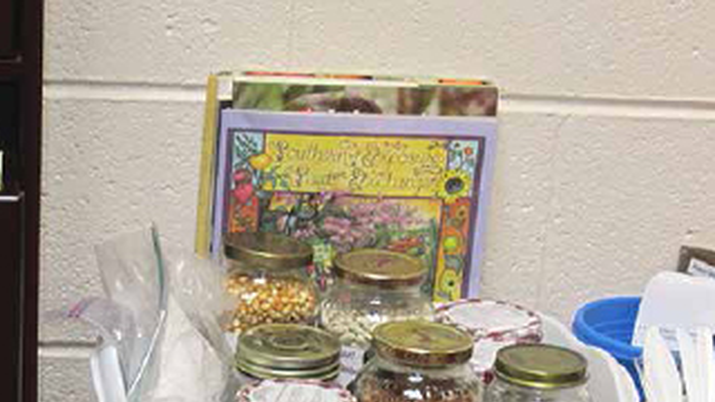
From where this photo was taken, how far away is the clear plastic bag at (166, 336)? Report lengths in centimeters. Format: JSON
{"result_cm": 173}

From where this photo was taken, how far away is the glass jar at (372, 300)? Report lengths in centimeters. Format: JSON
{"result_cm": 176}

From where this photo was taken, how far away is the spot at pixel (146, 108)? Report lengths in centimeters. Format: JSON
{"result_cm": 190}

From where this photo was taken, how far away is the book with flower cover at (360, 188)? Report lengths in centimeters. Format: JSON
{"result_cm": 189}

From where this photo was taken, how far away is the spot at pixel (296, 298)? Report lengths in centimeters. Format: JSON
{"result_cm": 178}

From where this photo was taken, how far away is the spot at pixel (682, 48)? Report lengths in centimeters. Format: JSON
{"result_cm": 190}

